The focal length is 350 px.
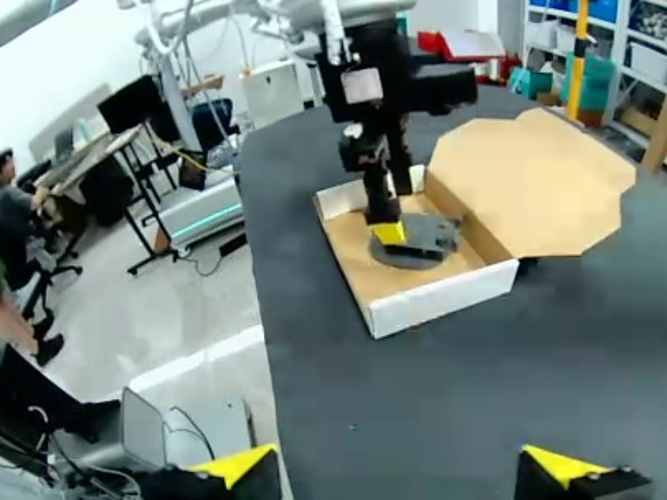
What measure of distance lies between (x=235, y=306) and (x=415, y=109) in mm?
1357

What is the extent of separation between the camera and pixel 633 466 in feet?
0.483

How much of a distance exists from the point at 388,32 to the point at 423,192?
0.832 ft

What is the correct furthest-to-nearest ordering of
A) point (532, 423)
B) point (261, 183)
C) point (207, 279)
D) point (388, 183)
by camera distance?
point (207, 279)
point (261, 183)
point (388, 183)
point (532, 423)

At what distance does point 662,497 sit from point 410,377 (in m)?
0.245

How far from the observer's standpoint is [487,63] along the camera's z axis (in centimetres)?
299.3

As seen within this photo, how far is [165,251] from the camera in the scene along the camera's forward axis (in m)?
1.894

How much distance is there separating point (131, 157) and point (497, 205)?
2.591 metres

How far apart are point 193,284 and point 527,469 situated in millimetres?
1753

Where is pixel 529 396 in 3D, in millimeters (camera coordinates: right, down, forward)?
(151, 111, 220)

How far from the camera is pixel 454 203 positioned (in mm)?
373

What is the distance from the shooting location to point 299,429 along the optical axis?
9.65 inches

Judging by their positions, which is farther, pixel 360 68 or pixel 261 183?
pixel 261 183

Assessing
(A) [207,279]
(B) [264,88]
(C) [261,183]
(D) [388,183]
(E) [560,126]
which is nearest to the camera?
(D) [388,183]

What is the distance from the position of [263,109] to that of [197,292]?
1831 mm

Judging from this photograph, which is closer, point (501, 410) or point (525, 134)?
point (501, 410)

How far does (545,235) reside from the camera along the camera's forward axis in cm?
27.5

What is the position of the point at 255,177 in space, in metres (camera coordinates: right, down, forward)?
(-0.139, -0.130, 0.593)

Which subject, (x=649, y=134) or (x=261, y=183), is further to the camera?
(x=649, y=134)

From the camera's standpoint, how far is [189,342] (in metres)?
1.366

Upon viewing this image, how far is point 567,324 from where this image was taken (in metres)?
0.260

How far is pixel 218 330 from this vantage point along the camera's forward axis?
1.379 metres

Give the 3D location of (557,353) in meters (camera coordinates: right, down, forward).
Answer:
(0.190, 0.083, 0.241)
